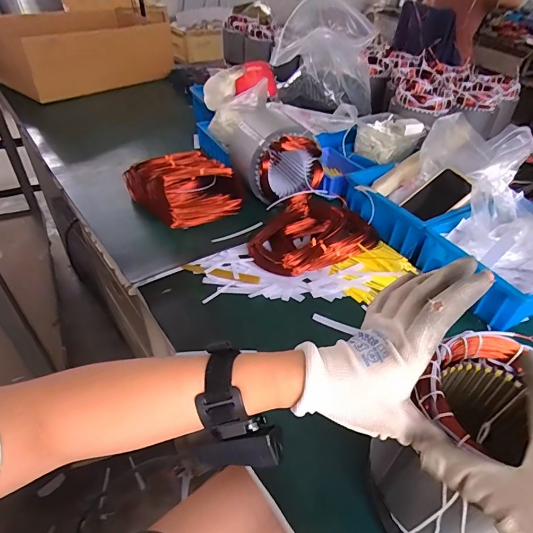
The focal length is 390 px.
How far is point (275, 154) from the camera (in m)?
0.69
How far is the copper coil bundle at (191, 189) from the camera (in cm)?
76.0
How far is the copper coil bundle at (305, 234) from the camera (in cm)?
68.4
